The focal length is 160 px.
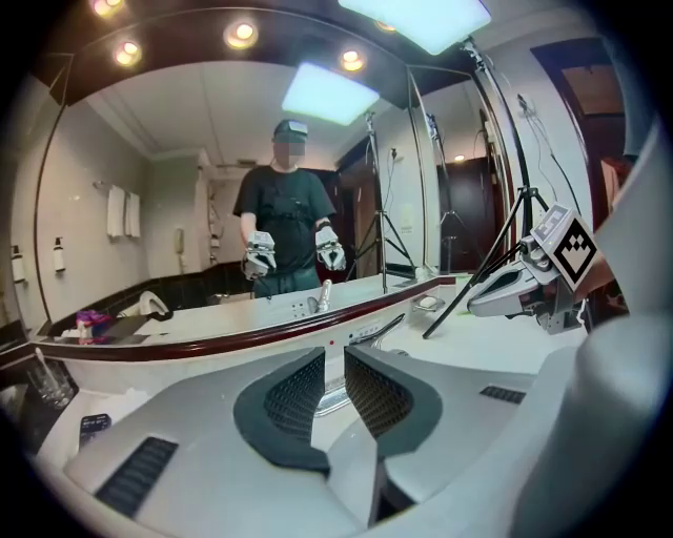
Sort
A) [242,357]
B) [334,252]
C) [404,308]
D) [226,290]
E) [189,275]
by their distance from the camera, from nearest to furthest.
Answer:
[242,357]
[404,308]
[334,252]
[189,275]
[226,290]

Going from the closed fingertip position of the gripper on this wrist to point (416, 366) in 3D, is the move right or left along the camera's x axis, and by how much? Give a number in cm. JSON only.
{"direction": "right", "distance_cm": 3.6}

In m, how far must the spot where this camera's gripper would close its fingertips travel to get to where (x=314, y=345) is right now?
0.259

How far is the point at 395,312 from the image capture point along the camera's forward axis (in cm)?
44.3

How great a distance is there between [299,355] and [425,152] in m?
1.174

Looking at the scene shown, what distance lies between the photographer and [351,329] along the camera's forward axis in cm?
37.3

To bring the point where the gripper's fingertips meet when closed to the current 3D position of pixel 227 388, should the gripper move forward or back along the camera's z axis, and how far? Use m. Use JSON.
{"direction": "back", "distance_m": 0.057}

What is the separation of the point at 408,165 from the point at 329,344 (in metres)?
1.130

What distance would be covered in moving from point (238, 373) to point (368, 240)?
86.8 centimetres

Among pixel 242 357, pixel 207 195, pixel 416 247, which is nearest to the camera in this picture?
pixel 242 357

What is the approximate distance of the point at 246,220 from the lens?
72.2 centimetres

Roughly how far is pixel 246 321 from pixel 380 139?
59.23 inches

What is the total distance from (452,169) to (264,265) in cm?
106.0

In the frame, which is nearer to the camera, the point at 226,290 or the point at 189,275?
the point at 189,275

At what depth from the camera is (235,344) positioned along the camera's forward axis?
253 mm

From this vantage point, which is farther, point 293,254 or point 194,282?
point 194,282

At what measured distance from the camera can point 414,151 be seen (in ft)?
2.737

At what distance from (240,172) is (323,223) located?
5.695ft

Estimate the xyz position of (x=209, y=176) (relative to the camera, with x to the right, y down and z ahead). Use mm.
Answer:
(-1358, -989, 1321)

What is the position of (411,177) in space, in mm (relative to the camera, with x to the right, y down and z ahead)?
(503, -585, 895)

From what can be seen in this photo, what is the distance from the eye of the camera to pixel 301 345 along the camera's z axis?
0.315 meters

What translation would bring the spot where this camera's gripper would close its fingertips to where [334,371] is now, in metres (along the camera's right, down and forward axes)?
(-0.007, 0.188, 0.214)

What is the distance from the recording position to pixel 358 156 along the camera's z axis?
1.554 metres

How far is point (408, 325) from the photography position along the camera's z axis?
1.579 ft

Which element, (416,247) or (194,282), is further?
(194,282)

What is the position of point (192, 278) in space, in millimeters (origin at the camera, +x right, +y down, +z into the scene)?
(-1410, 125, 1268)

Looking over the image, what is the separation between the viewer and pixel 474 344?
0.332m
